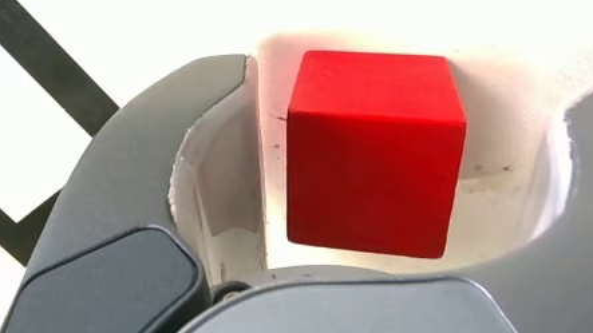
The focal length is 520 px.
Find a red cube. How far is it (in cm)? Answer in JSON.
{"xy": [376, 121], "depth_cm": 11.6}
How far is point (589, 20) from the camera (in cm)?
13.6
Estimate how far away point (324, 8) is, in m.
0.149
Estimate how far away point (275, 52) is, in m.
0.158
